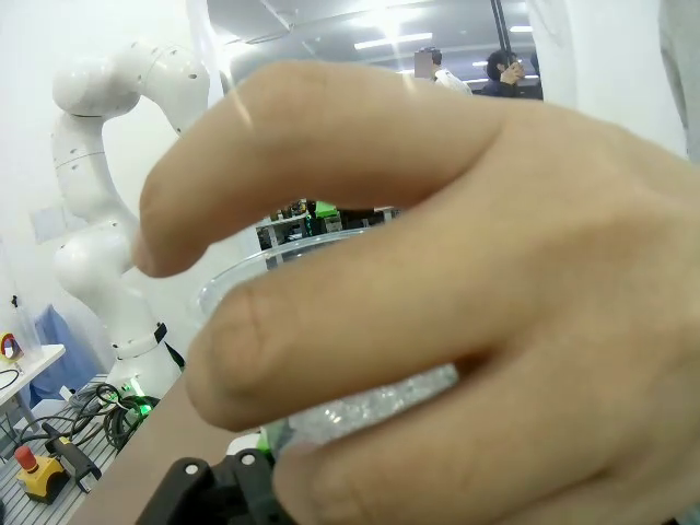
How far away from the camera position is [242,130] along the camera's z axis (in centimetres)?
6.4

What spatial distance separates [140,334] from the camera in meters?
0.72

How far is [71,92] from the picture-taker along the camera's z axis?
50.3cm

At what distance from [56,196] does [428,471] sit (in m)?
2.38

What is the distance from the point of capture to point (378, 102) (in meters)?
0.06

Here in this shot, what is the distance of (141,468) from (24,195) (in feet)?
7.31

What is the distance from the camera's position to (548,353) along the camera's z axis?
64 mm

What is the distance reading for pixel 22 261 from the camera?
191.2 cm

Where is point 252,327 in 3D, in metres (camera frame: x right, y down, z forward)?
(-0.015, 0.009, 0.064)

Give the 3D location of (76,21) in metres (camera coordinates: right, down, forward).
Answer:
(-1.385, -1.316, 1.418)

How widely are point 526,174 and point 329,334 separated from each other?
0.147ft

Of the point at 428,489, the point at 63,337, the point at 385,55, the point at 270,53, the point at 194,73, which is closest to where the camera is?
the point at 428,489

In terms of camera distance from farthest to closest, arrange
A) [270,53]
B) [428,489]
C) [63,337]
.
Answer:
[270,53], [63,337], [428,489]

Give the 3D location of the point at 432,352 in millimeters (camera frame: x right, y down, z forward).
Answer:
(15, 13, 66)

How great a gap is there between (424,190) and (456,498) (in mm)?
56

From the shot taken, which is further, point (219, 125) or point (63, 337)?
point (63, 337)

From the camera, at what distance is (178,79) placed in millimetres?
555

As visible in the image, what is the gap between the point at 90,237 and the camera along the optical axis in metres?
0.63

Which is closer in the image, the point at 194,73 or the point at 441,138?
the point at 441,138

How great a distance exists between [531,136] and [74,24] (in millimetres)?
2344

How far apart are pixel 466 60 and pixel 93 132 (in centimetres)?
543.3

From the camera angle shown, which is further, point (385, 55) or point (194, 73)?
point (385, 55)

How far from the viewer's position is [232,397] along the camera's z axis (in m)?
0.07
